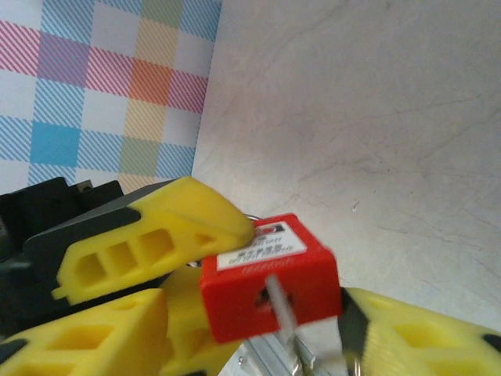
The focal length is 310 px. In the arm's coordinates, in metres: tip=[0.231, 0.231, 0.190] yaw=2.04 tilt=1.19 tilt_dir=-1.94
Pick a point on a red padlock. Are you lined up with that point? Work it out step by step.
Red padlock: at (270, 274)
Spot straight below the gripper: (251, 305)
Gap right in the picture ~ 0.016 m
Gap up in the picture ~ 0.009 m
Picture right, in the arm's axes = (cos(yaw), sin(yaw)) = (cos(2.04), sin(2.04)) = (-0.452, 0.892)
Picture up, in the arm's axes = (-sin(yaw), cos(yaw)) = (-0.892, -0.452)
Move = gap right * picture right + gap up * picture up = 0.016 * (-0.452, 0.892) + 0.009 * (-0.892, -0.452) = (-0.015, 0.010) m
Goal = tip + move = (0.231, 0.231) + (-0.015, 0.010) = (0.216, 0.241) m
Length of the move = sqrt((-0.015)**2 + 0.010**2) = 0.018 m
Lined up (within 0.02 m)? 0.018 < 0.02, so yes
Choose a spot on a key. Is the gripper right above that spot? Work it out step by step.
Key: at (283, 317)
Spot straight below the gripper: (251, 305)
Gap right in the picture ~ 0.018 m
Gap up in the picture ~ -0.001 m
Picture right, in the arm's axes = (cos(yaw), sin(yaw)) = (cos(2.04), sin(2.04)) = (-0.452, 0.892)
Picture up, in the arm's axes = (-sin(yaw), cos(yaw)) = (-0.892, -0.452)
Move = gap right * picture right + gap up * picture up = 0.018 * (-0.452, 0.892) + (-0.001) * (-0.892, -0.452) = (-0.007, 0.017) m
Goal = tip + move = (0.231, 0.231) + (-0.007, 0.017) = (0.224, 0.248) m
Length of the move = sqrt((-0.007)**2 + 0.017**2) = 0.018 m
Lined up (within 0.02 m)? 0.018 < 0.02, so yes
